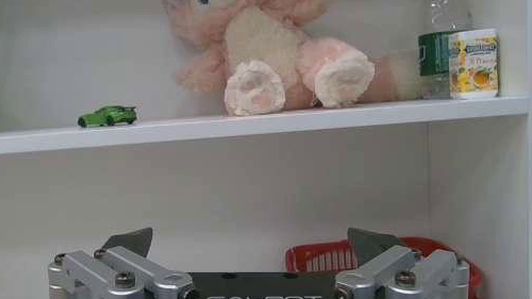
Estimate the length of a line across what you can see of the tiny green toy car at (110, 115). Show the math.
Real span ~ 8.0 cm
Edges: (77, 119), (137, 113)
Apparent span = sqrt((137 - 77)**2 + (119 - 113)**2) = 60 px
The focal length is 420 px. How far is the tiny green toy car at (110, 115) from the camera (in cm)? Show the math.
Depth = focal length * real span / apparent span = 420 * 8.0 / 60 = 56.0 cm
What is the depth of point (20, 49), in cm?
68.0
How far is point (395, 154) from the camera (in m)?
0.691
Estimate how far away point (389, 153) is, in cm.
69.1
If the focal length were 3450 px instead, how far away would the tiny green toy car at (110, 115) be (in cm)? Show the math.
Depth = focal length * real span / apparent span = 3450 * 8.0 / 60 = 460.0 cm
